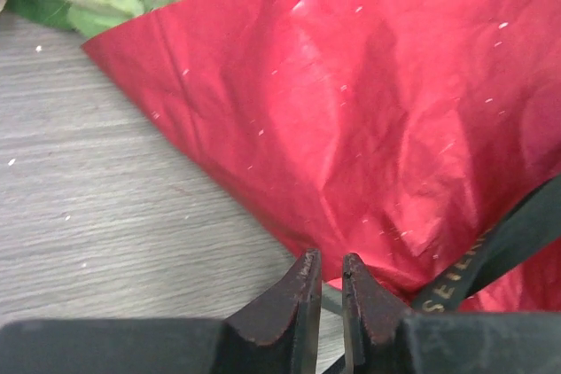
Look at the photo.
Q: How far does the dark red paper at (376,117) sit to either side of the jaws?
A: Right by 23 millimeters
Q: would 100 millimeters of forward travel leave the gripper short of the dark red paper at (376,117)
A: Nope
